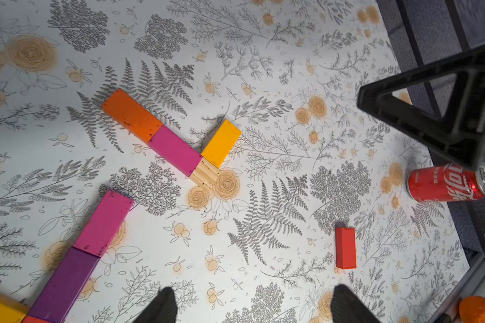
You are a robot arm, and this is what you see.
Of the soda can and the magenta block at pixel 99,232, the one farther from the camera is the soda can.
